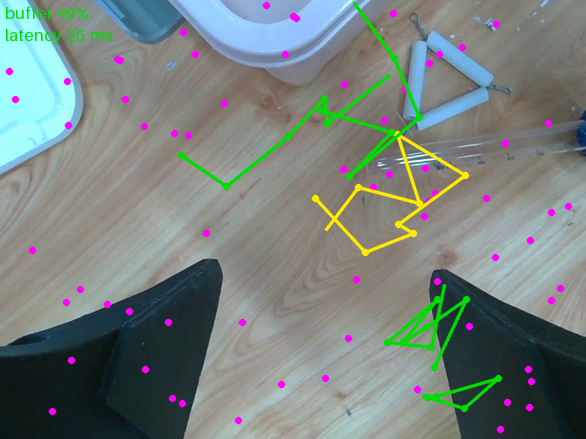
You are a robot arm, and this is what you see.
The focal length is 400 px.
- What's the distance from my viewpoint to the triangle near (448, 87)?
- roughly 10.9in
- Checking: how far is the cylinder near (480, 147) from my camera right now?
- roughly 11.0in
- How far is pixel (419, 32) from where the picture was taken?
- roughly 10.9in
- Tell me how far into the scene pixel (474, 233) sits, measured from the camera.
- roughly 11.1in
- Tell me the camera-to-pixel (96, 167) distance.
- roughly 12.0in
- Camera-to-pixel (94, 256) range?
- roughly 12.2in
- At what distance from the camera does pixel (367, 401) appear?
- roughly 11.7in
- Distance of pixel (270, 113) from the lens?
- roughly 11.5in
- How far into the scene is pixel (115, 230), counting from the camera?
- roughly 12.1in
